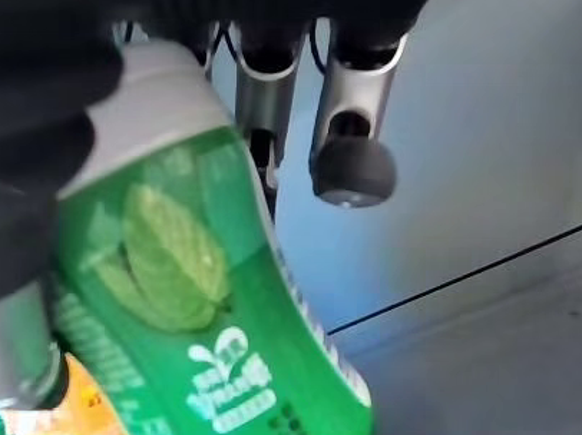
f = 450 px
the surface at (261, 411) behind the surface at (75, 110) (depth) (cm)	2.4
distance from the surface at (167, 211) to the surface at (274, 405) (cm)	4.2
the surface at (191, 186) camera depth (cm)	7.8
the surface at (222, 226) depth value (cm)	8.1
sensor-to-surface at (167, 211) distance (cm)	7.6
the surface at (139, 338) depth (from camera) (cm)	7.7
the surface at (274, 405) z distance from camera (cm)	8.4
